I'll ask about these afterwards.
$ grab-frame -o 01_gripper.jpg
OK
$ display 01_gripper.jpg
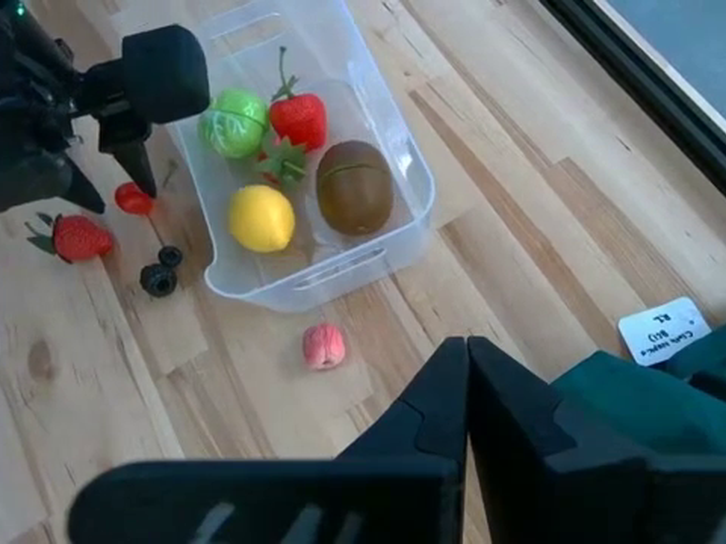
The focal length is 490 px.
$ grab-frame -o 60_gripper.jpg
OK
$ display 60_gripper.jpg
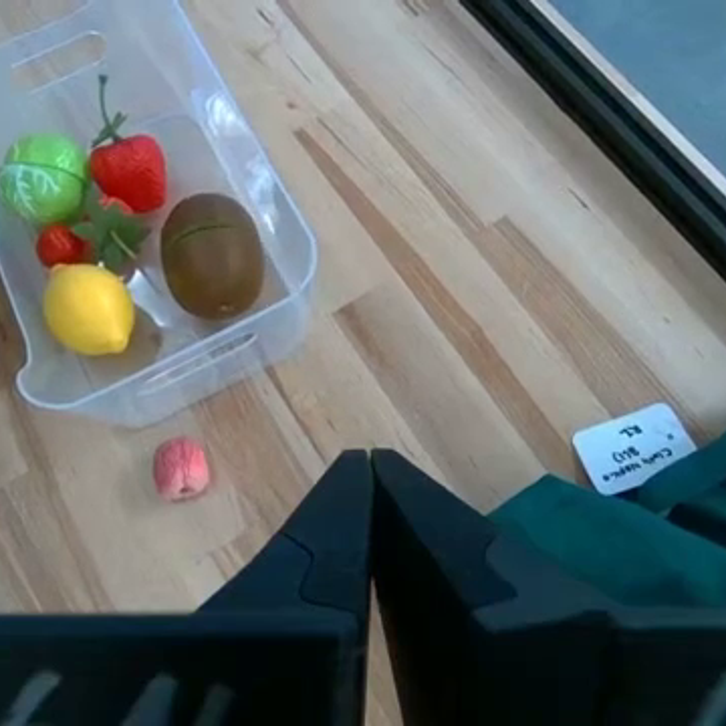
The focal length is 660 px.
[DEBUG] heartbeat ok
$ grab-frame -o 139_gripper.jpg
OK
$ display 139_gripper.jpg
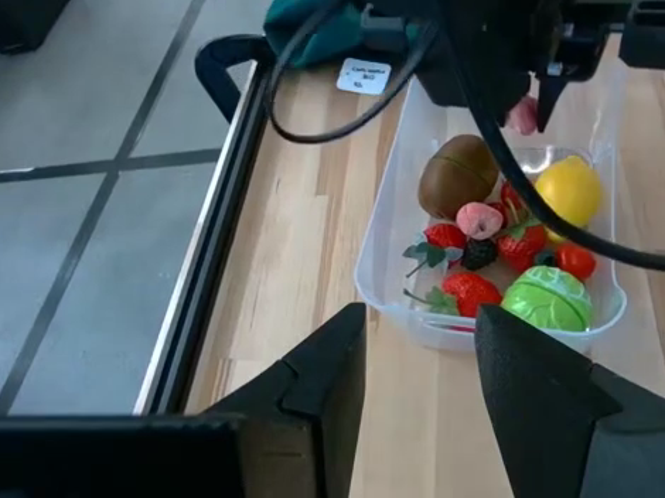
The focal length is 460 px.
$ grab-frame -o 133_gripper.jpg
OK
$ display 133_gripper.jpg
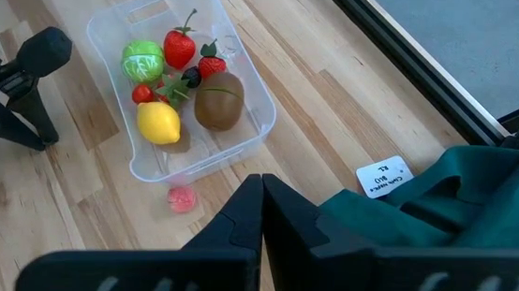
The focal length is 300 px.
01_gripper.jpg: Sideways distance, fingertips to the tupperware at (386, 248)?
left: 3.3 centimetres

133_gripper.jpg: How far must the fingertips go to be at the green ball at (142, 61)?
~28.8 centimetres

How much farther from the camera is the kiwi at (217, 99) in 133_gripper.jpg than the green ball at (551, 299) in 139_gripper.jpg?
7.3 centimetres

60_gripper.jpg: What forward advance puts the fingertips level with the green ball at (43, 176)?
~27.3 centimetres

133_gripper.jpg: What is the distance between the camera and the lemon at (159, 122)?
~32.3 centimetres

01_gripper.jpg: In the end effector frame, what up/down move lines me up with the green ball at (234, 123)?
up: 3.3 centimetres

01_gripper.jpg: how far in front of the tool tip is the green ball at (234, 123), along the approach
~27.6 centimetres

